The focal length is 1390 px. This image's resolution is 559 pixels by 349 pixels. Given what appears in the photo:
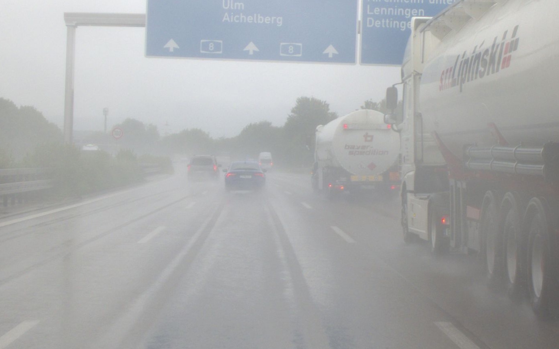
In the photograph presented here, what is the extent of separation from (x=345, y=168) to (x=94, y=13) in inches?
839

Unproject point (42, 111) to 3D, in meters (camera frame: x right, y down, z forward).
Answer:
(-11.08, -2.93, 65.07)

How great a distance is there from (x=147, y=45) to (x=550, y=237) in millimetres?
56411

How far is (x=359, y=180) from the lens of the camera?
158 ft

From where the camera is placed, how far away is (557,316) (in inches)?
393

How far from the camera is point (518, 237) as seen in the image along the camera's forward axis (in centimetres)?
1008

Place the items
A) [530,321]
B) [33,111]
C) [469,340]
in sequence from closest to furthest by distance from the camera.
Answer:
1. [530,321]
2. [469,340]
3. [33,111]

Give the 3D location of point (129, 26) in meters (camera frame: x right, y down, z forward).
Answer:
(-7.03, -6.90, 65.38)

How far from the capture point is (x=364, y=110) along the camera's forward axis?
158ft

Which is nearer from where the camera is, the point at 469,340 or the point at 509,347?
the point at 509,347

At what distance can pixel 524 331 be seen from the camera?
10014 millimetres

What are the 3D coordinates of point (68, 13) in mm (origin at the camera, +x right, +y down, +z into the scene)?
(-9848, -7480, 65120)

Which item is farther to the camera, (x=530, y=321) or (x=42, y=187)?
(x=42, y=187)

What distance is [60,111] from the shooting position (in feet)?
214

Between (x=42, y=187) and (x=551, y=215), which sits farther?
(x=42, y=187)

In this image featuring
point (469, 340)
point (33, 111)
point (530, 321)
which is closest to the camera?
point (530, 321)

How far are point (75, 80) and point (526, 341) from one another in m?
56.5

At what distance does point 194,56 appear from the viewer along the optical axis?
65691 millimetres

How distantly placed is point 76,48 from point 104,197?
277 inches

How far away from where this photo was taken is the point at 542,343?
9729 millimetres

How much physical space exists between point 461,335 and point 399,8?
5662cm

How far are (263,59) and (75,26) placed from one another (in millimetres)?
8940

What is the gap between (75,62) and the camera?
65199 millimetres
